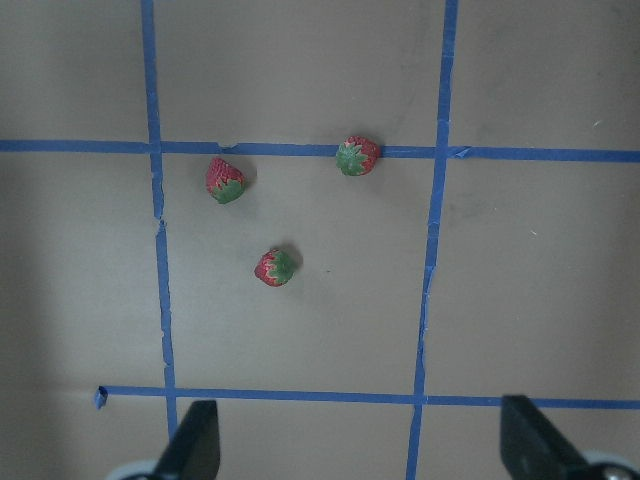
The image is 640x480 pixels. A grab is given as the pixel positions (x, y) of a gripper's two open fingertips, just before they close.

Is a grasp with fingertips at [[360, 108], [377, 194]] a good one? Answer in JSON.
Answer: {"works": true}

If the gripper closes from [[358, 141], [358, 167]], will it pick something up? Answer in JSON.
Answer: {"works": false, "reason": "too_narrow"}

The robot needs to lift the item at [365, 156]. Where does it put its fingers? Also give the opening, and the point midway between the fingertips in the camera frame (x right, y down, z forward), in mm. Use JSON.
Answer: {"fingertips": [[358, 123], [358, 184]], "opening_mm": 50, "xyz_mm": [31, -72, 385]}

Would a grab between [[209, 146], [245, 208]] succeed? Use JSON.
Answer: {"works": true}

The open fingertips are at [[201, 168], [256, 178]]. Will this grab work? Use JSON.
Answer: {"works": true}

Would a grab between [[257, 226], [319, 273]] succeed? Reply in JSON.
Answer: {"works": false, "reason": "slips"}

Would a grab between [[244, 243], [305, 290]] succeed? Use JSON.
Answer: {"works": true}

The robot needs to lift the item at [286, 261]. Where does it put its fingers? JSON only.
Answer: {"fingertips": [[248, 254], [304, 276]]}

